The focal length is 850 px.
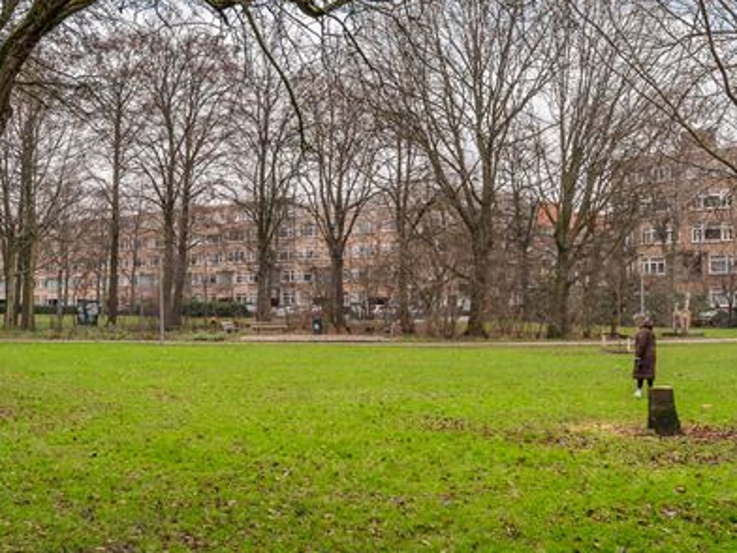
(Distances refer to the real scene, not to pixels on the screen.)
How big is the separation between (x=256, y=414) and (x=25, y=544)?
7.19 metres

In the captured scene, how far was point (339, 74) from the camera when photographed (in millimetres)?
7501

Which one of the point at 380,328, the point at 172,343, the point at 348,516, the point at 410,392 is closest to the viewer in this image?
the point at 348,516

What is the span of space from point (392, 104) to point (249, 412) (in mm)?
7233

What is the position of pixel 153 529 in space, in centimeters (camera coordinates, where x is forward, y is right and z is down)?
(735, -189, 222)

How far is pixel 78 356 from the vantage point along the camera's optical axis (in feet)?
89.3

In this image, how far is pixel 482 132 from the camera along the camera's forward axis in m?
37.5

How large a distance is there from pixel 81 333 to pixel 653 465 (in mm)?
35986

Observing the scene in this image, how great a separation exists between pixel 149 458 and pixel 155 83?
31.9 metres

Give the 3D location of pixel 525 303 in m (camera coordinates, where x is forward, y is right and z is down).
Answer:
(41.65, 7.44, 1.31)

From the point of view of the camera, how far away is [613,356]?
2892 centimetres

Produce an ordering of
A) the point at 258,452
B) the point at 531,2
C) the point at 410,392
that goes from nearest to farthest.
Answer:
the point at 531,2
the point at 258,452
the point at 410,392

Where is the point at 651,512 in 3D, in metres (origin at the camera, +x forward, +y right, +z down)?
(8.11, 2.59, 2.18)

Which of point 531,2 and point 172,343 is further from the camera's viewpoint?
point 172,343

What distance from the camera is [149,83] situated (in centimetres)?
3527

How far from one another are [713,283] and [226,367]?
55513 millimetres

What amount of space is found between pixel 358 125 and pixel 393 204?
14.7m

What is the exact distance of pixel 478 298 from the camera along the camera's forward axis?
3921 cm

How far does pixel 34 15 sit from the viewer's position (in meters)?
5.65

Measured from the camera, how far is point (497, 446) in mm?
11236

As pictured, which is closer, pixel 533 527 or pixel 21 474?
pixel 533 527

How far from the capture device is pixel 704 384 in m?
19.5

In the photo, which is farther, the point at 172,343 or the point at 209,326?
the point at 209,326
